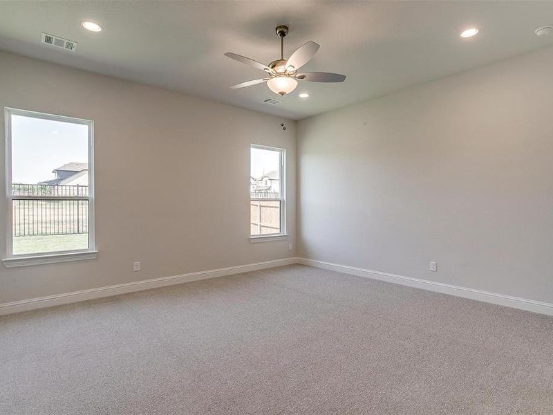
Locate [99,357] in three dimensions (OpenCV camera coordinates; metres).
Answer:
(-1.40, 1.20, 2.52)

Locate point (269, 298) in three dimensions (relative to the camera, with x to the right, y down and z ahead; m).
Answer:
(-0.08, 1.17, 3.95)

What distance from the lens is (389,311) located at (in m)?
3.40

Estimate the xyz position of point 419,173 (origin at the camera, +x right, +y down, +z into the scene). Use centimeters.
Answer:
(207, -49, 432)

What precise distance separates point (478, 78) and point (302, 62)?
2.51m

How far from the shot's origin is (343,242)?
17.6 ft

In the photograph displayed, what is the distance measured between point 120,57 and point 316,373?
382cm

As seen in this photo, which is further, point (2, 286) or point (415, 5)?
point (2, 286)

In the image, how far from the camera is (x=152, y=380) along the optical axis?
2164mm

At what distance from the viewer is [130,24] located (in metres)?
2.92

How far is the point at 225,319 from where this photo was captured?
3272 millimetres

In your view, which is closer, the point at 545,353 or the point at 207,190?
the point at 545,353

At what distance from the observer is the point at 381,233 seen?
4.78m

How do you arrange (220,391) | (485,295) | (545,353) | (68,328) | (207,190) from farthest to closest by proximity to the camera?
(207,190) > (485,295) > (68,328) > (545,353) > (220,391)

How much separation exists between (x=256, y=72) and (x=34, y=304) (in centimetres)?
381

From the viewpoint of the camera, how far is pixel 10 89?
11.6 ft

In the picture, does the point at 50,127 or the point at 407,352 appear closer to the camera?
the point at 407,352

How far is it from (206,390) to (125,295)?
103 inches

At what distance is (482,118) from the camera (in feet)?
12.0

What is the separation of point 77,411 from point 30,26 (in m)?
3.31

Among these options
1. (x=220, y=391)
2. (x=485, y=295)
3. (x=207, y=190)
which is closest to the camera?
(x=220, y=391)

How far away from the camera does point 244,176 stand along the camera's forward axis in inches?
217

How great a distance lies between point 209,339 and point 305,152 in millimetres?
4153
